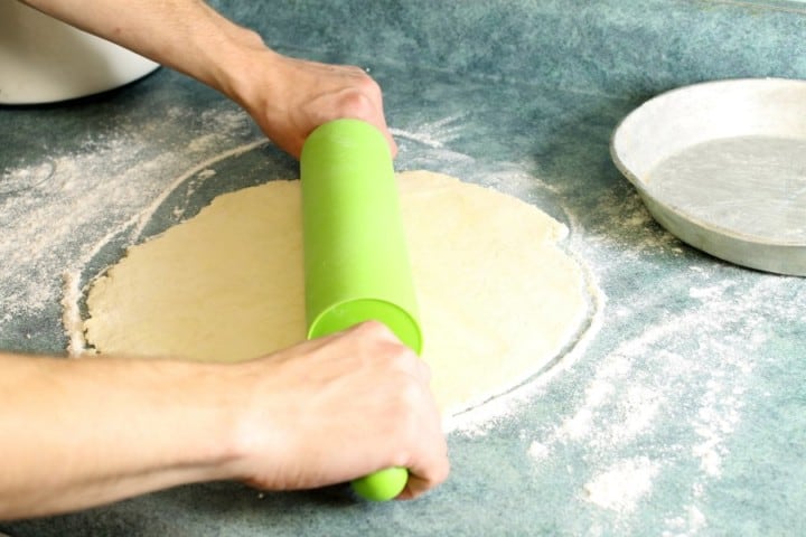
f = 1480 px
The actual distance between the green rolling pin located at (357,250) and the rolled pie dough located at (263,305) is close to 105 mm.
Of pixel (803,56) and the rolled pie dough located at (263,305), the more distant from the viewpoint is pixel (803,56).
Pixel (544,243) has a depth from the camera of 1029 mm.
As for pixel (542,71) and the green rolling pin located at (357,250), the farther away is pixel (542,71).
